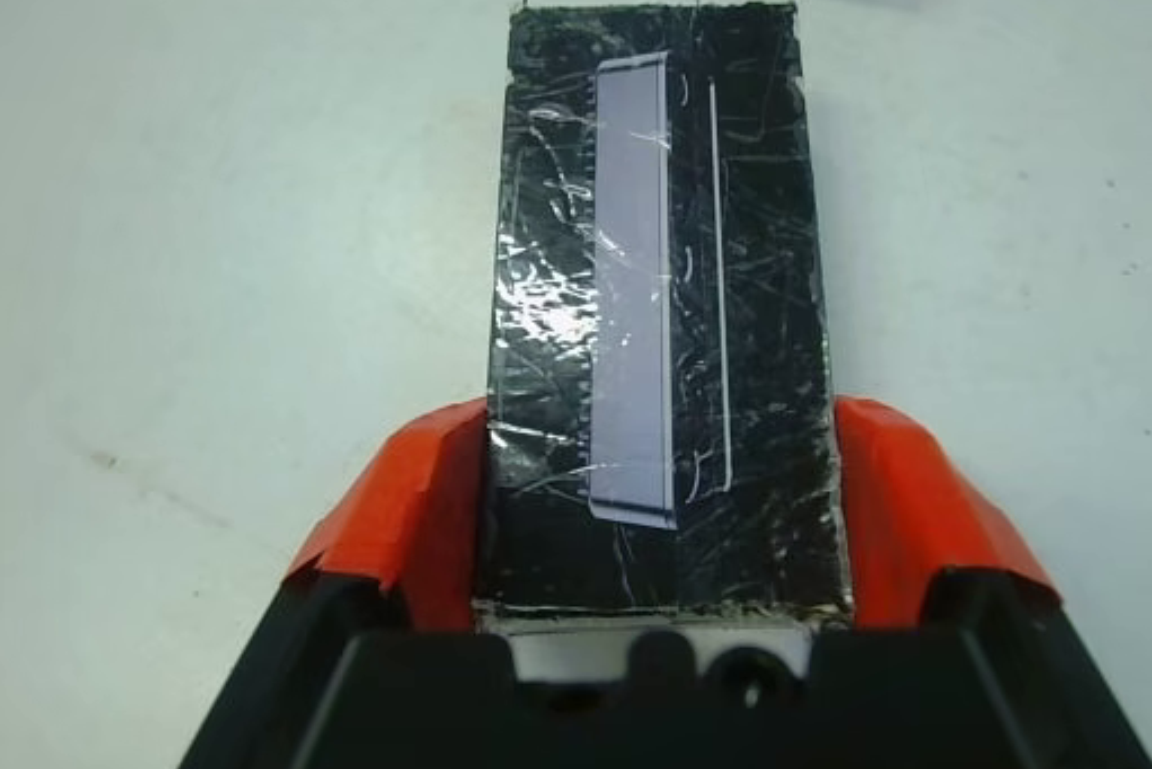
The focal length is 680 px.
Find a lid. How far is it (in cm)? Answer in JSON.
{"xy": [661, 255], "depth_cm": 11.8}
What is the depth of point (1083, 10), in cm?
17.2
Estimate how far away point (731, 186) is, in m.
0.12
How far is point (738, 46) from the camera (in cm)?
12.9
